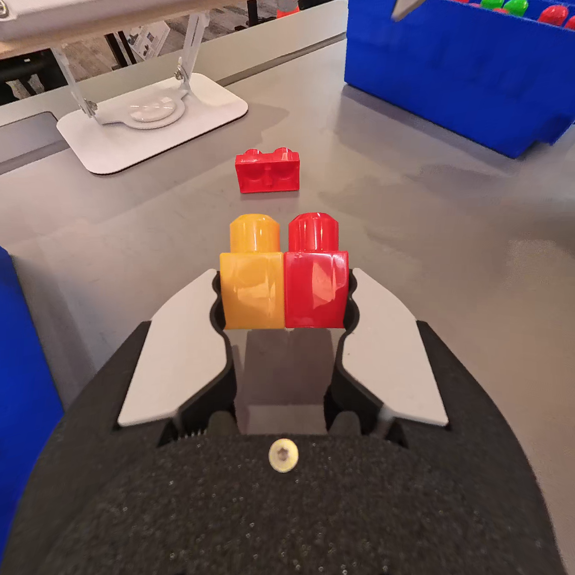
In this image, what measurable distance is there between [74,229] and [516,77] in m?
0.459

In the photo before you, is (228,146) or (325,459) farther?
(228,146)

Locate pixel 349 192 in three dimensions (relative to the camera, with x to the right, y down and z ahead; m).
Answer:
(0.066, -0.102, 0.259)

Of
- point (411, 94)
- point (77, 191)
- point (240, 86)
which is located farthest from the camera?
point (240, 86)

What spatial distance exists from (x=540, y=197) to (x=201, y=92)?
454 millimetres

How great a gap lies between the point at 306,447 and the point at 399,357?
0.041m

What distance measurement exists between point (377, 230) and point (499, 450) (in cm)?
20.6

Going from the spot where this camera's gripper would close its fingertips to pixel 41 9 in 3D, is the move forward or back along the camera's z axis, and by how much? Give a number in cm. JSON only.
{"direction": "forward", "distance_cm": 1.9}

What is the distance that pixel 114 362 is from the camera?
73 millimetres

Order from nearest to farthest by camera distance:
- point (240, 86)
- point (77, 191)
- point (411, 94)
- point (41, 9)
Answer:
point (41, 9) → point (77, 191) → point (411, 94) → point (240, 86)

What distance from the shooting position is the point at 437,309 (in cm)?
19.3

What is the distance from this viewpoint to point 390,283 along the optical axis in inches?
8.08

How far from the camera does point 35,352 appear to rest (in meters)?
0.171

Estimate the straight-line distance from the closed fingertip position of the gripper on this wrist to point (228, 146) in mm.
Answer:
243

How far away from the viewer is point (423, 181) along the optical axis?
26.5 centimetres

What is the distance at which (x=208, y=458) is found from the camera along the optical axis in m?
0.048

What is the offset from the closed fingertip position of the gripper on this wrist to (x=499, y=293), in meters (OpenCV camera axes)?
(0.176, 0.014, 0.055)

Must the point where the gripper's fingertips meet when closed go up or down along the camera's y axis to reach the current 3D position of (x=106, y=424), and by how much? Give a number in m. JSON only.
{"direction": "down", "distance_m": 0.042}

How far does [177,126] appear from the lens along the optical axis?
0.319 metres

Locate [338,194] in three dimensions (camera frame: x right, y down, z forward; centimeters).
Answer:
(5.5, -9.9, 25.8)

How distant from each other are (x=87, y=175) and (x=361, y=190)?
12.38 inches

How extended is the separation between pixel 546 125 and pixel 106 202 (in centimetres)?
45.7

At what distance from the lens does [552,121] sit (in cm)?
23.5

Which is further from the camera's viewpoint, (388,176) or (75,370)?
(388,176)

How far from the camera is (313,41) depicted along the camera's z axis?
1.504ft

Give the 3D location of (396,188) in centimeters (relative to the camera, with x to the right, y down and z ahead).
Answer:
(11.8, -10.7, 26.1)

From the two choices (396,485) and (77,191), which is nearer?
(396,485)
